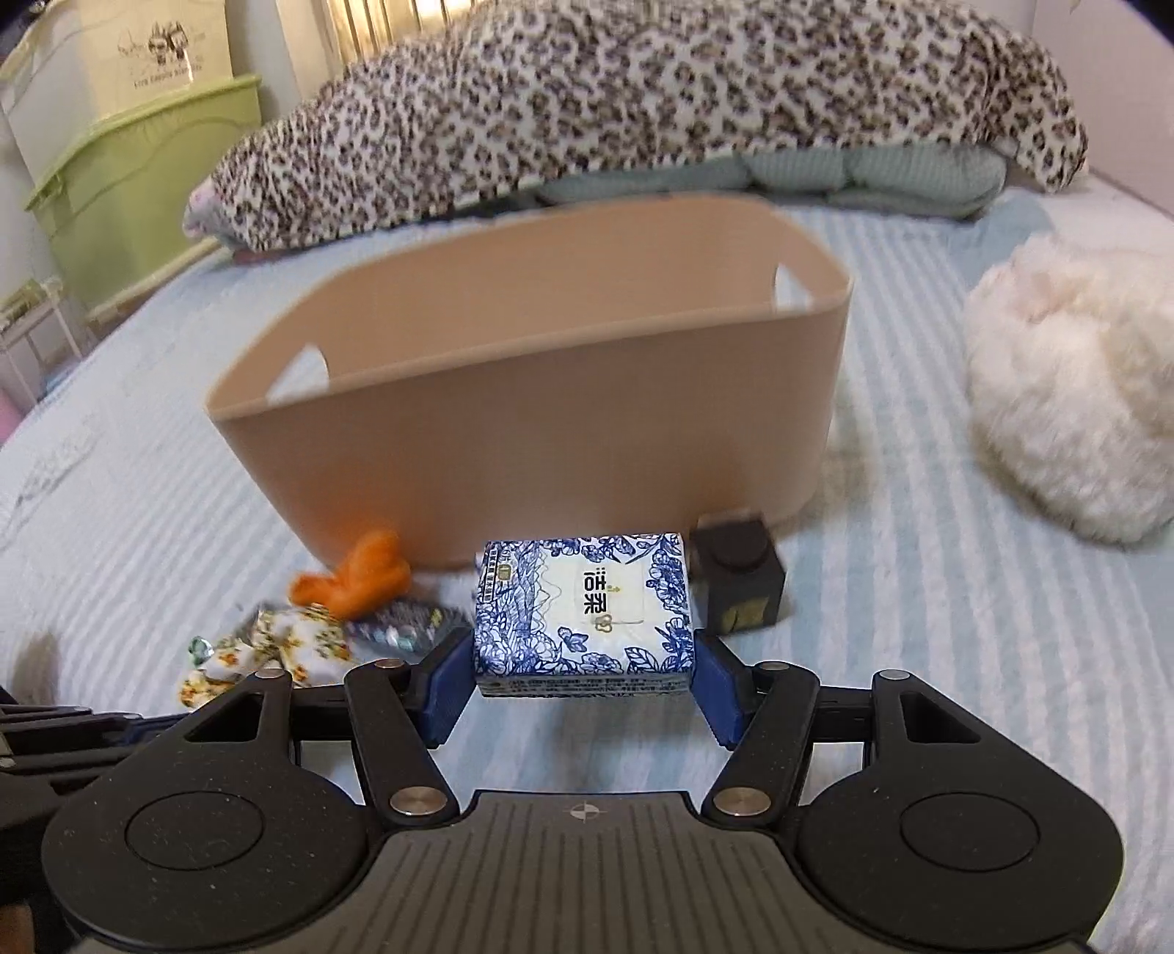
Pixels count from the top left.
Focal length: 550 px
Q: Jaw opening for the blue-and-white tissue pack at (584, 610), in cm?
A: ~5.0 centimeters
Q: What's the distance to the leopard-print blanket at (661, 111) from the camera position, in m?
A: ~0.534 meters
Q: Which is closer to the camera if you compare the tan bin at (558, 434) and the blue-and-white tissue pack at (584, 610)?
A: the blue-and-white tissue pack
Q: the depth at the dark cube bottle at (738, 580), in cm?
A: ~19.7 centimeters
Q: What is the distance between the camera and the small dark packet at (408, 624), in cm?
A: ~21.6 centimeters
